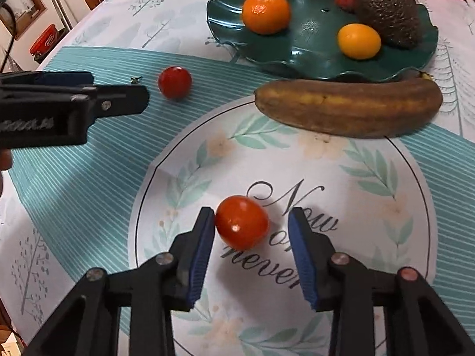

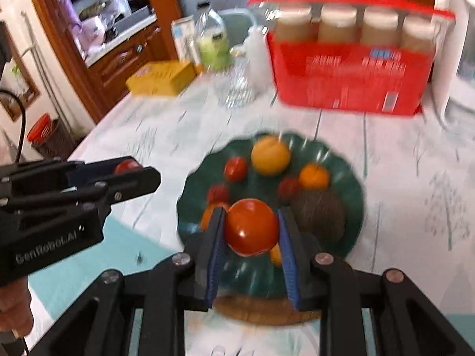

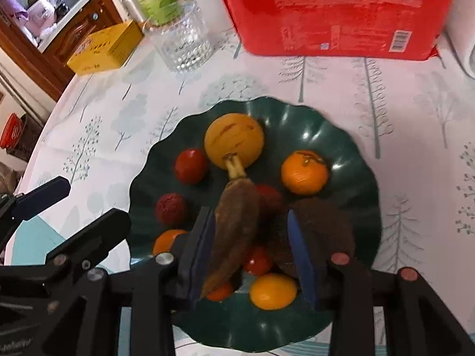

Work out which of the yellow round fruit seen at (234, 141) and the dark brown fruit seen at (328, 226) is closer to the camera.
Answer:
dark brown fruit
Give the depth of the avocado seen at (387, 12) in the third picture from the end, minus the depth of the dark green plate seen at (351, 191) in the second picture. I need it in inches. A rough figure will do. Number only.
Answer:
-5
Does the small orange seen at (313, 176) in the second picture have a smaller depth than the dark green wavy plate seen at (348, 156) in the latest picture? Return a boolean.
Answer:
false
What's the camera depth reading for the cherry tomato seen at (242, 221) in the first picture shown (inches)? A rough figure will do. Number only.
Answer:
5
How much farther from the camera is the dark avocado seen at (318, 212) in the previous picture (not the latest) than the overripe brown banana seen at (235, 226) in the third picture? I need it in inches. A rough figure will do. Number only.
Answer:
3
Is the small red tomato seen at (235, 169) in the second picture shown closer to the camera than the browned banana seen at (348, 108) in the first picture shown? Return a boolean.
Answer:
false
